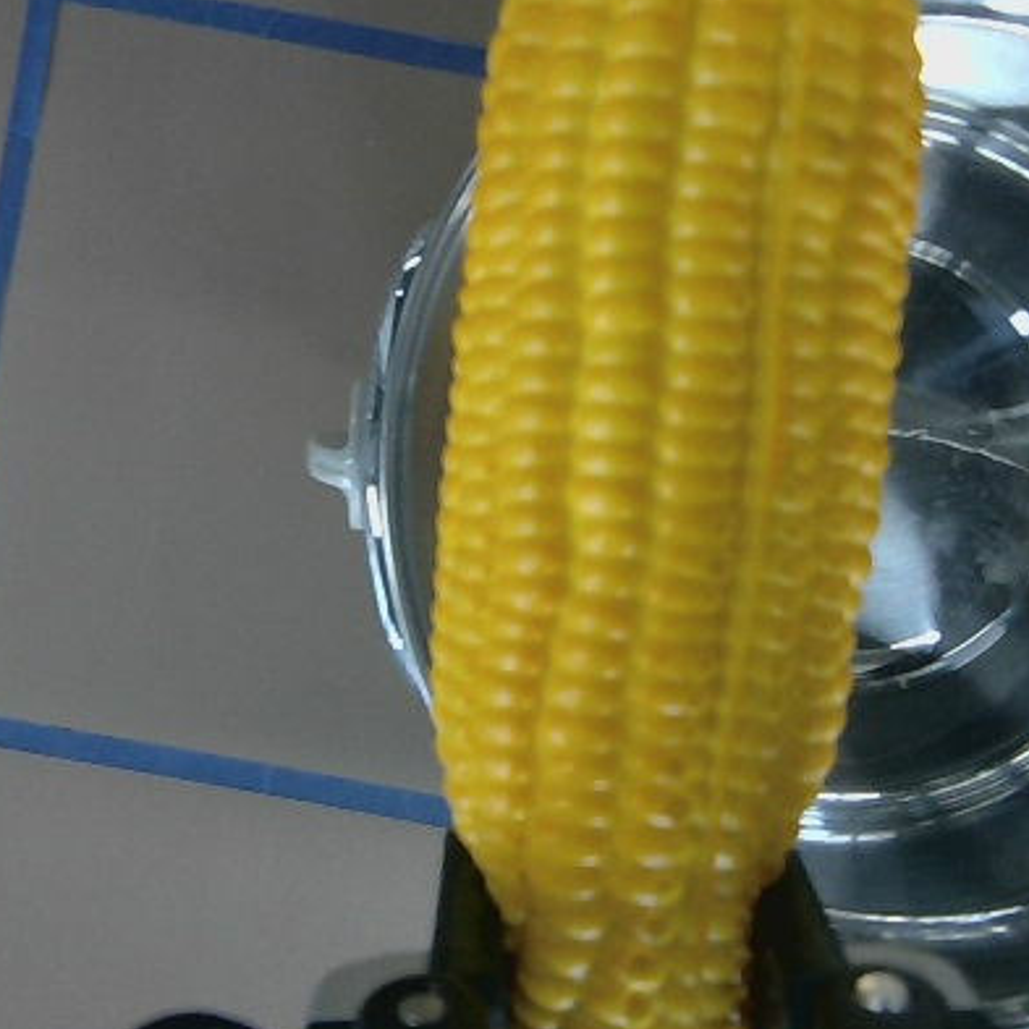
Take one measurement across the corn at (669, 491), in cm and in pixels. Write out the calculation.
Physical span ≈ 4.9 cm
Edge pixels: (445, 465), (874, 515)
Apparent span = sqrt((874 - 445)^2 + (515 - 465)^2) = 432 px
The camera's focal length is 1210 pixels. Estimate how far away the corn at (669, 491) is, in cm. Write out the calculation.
Depth = focal length * physical span / apparent span = 1210 * 4.9 / 432 = 13.7 cm
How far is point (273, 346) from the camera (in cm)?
39.4
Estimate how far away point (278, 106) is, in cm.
39.3
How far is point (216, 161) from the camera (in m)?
0.394
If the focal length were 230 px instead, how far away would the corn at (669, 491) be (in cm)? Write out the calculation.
Depth = focal length * physical span / apparent span = 230 * 4.9 / 432 = 2.6 cm
